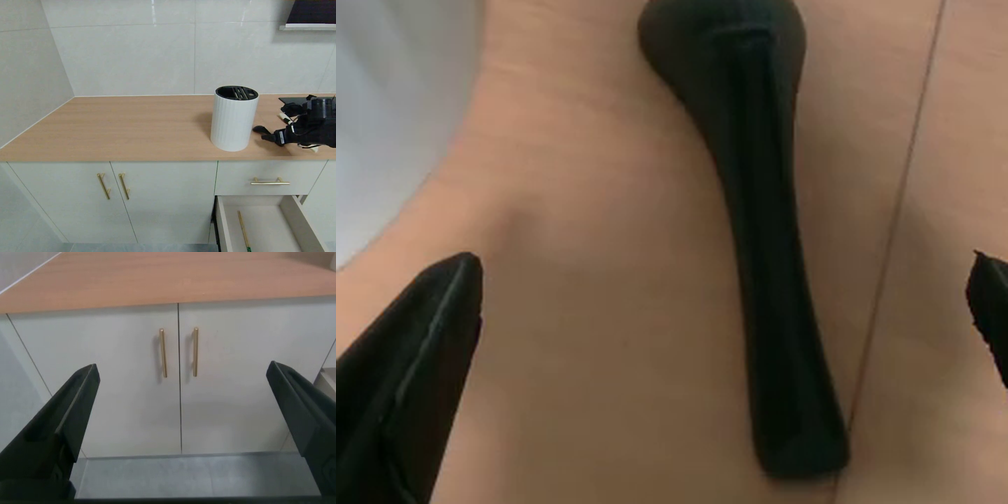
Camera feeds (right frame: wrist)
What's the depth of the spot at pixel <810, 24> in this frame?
7.6 inches
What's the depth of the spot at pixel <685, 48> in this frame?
7.1 inches
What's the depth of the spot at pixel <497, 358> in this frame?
6.2 inches
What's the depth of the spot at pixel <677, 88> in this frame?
7.1 inches
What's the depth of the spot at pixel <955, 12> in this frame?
7.6 inches
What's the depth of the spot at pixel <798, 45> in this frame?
7.3 inches
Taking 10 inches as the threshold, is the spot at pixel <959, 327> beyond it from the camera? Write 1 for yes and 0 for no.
0
